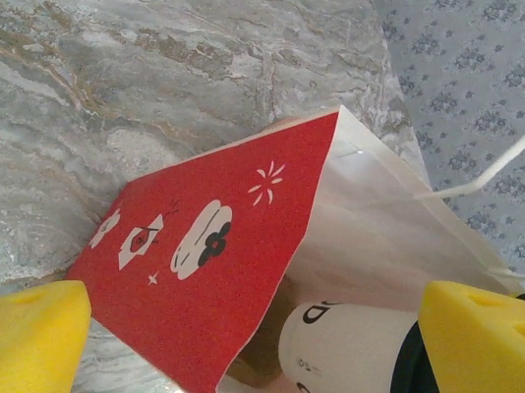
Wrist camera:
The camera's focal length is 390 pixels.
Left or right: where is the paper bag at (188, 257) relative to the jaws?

Left

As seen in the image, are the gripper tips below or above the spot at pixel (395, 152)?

Below

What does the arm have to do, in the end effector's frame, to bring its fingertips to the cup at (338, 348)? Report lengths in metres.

Right by 0.052 metres, down by 0.132 metres, forward by 0.091 metres

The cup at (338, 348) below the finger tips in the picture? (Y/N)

Y

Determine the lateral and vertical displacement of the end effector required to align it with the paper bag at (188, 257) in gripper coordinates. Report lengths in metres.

Left by 0.032 metres, down by 0.054 metres

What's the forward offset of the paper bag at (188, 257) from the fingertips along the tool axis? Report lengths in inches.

3.2 inches

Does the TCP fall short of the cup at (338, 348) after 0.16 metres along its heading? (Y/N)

N

